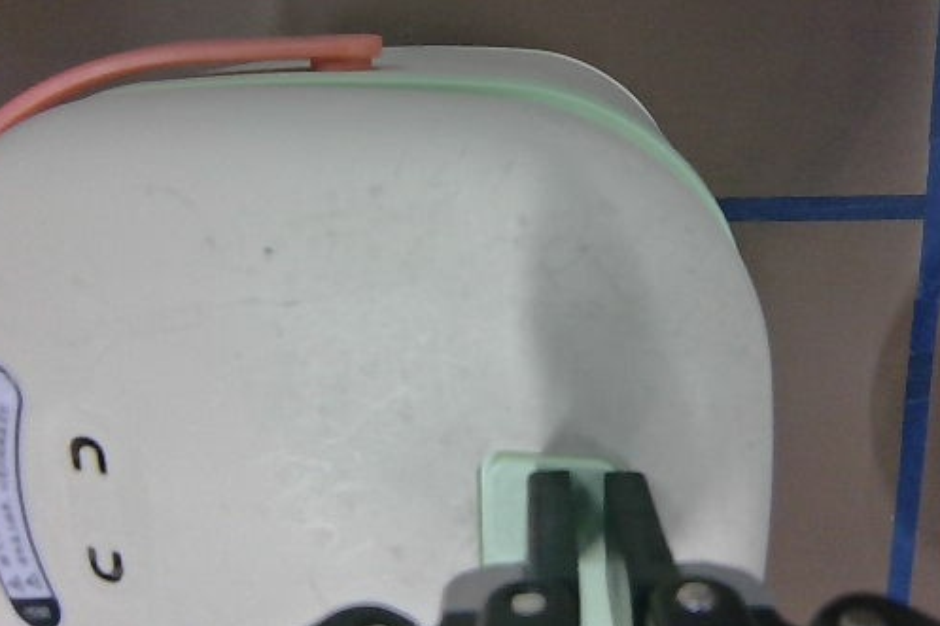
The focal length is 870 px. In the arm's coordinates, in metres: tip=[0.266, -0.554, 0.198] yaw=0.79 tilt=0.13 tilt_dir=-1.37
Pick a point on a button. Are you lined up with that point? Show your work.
Button: at (509, 483)
Spot straight below the gripper: (590, 254)
Error right in the image ≈ -0.015 m
Error up in the image ≈ 0.006 m (measured parallel to the ground, though from here the point appears below the landing spot)
Image right, in the arm's axes = (cos(yaw), sin(yaw)) = (cos(0.79), sin(0.79)) = (0.704, 0.710)
Image up, in the arm's axes = (-sin(yaw), cos(yaw)) = (-0.710, 0.704)
Move = error right × image right + error up × image up = -0.015 × (0.704, 0.710) + 0.006 × (-0.710, 0.704) = (-0.015, -0.006) m
Target = tip + move = (0.266, -0.554) + (-0.015, -0.006) = (0.251, -0.560) m
Length of the move = √((-0.015)² + (-0.006)²) = 0.016 m
Lined up (within 0.02 m)? 0.016 < 0.02, so yes
